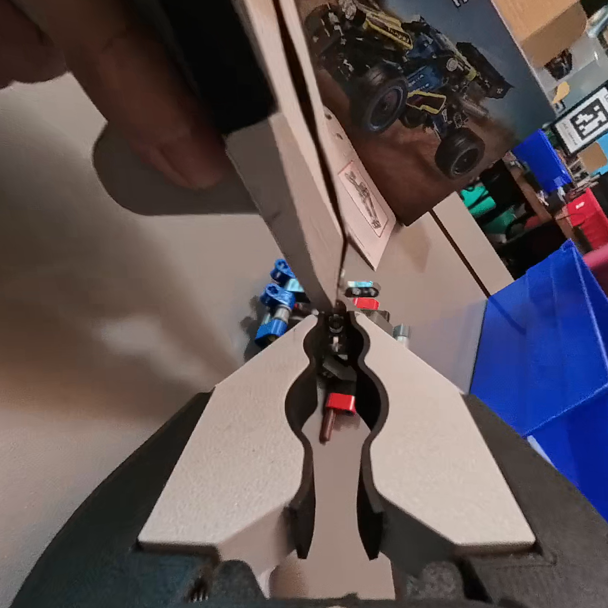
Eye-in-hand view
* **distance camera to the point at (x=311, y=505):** 74 mm
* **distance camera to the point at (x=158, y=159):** 106 mm
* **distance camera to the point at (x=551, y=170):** 1577 mm
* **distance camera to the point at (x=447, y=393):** 90 mm
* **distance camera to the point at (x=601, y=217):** 1460 mm
